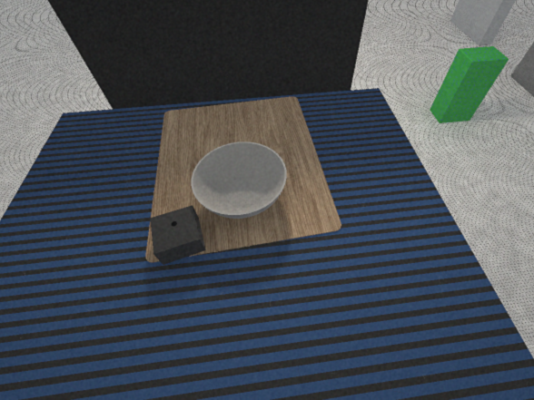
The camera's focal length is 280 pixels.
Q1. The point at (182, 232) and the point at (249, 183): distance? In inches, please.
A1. about 5.9 inches

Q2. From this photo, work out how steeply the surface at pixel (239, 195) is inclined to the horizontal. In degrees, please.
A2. about 0°

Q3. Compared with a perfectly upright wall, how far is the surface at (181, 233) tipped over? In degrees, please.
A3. about 90°

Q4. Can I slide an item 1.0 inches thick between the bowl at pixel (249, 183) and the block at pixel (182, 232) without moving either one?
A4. nope

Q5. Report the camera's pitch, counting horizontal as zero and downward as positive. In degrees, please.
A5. about 55°

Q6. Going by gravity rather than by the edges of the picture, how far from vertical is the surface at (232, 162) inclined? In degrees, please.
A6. about 37°

